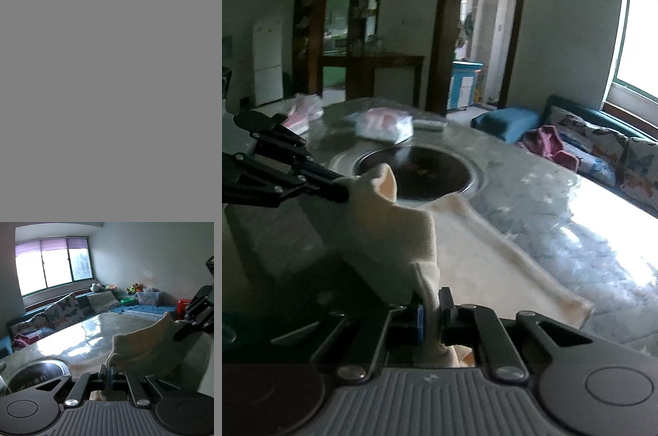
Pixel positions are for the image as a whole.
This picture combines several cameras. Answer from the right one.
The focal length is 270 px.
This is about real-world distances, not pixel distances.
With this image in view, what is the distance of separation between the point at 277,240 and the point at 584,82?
2.133 m

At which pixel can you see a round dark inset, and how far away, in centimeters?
(426, 174), 54.6 centimeters

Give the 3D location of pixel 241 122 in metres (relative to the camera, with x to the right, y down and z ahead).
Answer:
(-0.202, -0.101, 0.208)

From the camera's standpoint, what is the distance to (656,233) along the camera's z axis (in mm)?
492

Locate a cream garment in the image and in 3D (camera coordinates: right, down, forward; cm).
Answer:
(495, 261), at (7.6, 5.8, 35.8)

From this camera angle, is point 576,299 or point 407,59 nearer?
point 576,299

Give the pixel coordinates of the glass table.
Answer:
[593,232]

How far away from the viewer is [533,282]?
13.10 inches

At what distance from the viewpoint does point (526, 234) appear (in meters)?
0.422

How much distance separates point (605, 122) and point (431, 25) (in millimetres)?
1744

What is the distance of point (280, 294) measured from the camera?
0.889 ft

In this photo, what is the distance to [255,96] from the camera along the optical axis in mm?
2969

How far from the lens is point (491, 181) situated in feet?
1.798

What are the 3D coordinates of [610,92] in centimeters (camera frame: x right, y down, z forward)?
(159.8, -119.4, 194.3)

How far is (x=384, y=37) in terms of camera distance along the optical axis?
233.8cm

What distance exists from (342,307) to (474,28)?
4231mm

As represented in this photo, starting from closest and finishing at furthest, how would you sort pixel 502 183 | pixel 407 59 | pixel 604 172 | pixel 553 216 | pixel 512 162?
pixel 553 216 < pixel 502 183 < pixel 512 162 < pixel 604 172 < pixel 407 59

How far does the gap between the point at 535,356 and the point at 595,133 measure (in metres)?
1.926

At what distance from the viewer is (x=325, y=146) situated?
0.598 meters

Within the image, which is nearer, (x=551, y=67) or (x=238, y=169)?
(x=238, y=169)
